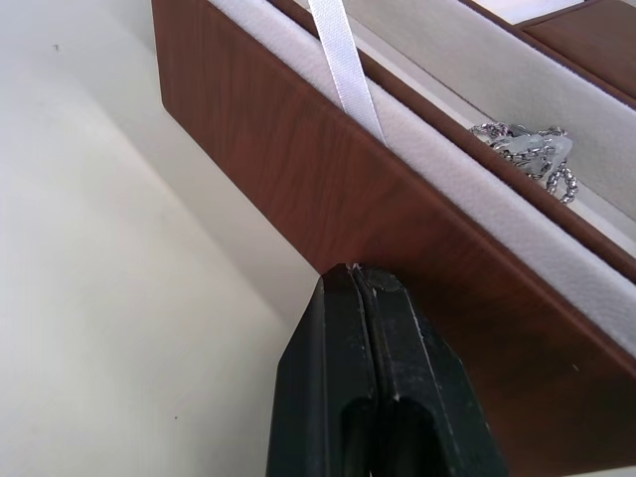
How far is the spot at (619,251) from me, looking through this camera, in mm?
around 65 mm
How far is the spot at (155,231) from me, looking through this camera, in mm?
around 117 mm
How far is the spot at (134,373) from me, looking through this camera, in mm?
around 92 mm
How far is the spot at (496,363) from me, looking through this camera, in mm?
around 83 mm
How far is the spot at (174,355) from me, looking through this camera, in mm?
around 97 mm
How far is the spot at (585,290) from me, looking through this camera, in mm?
around 66 mm
